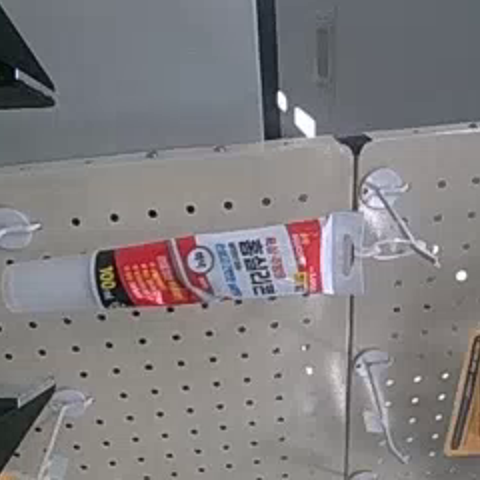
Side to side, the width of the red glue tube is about 37 mm.
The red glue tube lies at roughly 243 mm from the camera.
